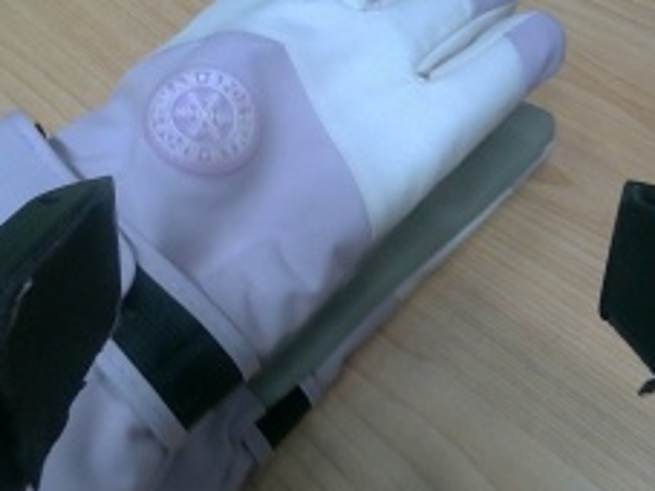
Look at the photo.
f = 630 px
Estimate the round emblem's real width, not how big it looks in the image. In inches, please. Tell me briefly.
In reality, the round emblem is 1 inch wide.
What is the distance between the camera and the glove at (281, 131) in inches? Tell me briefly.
The glove at (281, 131) lies at roughly 6 inches from the camera.
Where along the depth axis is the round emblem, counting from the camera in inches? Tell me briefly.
The round emblem has a depth from the camera of 6 inches.
